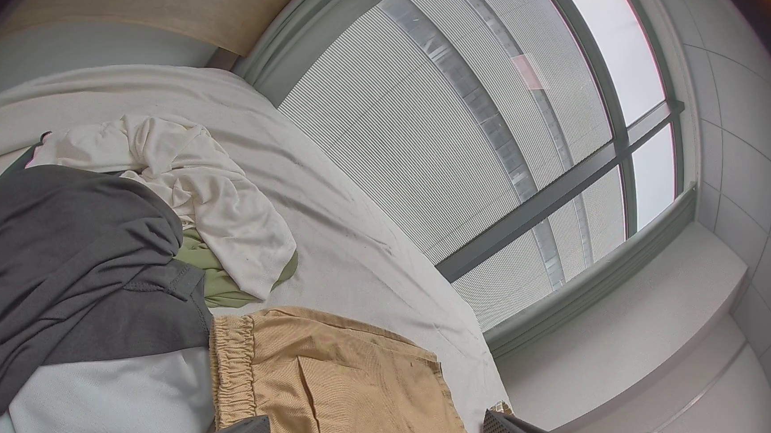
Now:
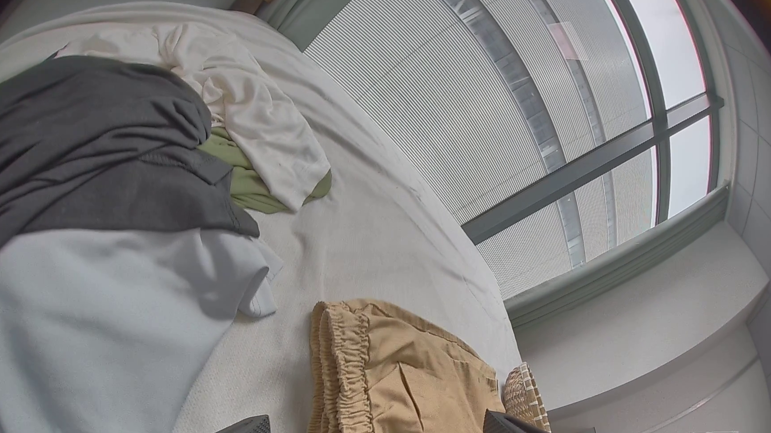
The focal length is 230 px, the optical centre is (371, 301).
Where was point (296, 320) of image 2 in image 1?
hidden
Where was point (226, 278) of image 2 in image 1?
[207, 386]
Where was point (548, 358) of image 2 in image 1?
[533, 384]
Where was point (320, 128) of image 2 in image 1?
[288, 201]
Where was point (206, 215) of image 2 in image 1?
[185, 338]
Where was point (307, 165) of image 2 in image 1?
[273, 252]
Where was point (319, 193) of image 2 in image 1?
[286, 276]
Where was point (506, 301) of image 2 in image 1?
[487, 333]
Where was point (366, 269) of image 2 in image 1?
hidden
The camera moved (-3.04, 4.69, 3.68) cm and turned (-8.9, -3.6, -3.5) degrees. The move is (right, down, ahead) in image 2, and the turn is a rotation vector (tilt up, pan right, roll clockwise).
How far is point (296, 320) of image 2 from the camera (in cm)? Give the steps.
In image 1: hidden, so can't triangulate
Depth ~ 18.1 cm
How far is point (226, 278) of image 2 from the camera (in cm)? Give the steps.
In image 1: (207, 386)
Lens distortion: too large to triangulate
Depth ~ 12.3 cm
